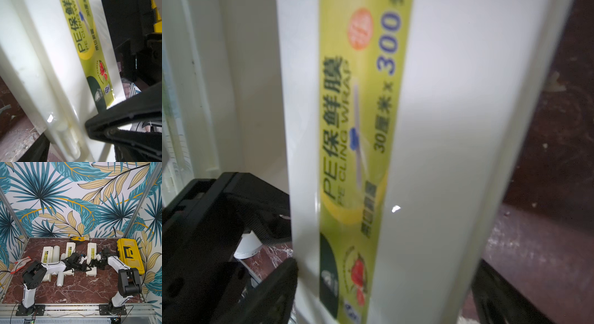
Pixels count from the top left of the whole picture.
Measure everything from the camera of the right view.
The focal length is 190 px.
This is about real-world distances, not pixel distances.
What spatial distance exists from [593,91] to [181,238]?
22.1 cm

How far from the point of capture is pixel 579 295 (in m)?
0.107

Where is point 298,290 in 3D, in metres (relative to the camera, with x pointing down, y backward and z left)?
(0.062, -0.099, 0.041)

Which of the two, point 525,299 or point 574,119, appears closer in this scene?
point 525,299

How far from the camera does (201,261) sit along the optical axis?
11.2 centimetres

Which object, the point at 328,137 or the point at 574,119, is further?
the point at 574,119

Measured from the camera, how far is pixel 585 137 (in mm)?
91

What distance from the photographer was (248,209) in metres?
0.134

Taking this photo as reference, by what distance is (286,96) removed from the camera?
0.235 feet

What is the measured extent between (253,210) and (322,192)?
93 millimetres

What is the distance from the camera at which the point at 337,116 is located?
0.062 metres

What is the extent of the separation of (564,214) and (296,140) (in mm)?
145

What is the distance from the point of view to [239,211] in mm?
138

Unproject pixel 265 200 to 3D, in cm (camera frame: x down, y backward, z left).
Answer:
(2.5, -13.1, 7.7)

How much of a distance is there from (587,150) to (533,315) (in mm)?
83

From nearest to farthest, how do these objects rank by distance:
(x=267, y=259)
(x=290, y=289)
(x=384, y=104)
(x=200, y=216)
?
(x=384, y=104) → (x=290, y=289) → (x=200, y=216) → (x=267, y=259)

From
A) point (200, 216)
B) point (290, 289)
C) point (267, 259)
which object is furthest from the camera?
point (267, 259)

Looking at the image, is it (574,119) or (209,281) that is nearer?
(574,119)

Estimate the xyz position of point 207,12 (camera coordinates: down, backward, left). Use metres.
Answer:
(-0.104, -0.141, 0.127)

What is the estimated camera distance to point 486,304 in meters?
0.082

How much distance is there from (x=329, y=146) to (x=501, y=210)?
0.383 ft

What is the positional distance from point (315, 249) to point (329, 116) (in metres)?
0.056

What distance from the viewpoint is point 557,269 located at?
0.110 metres
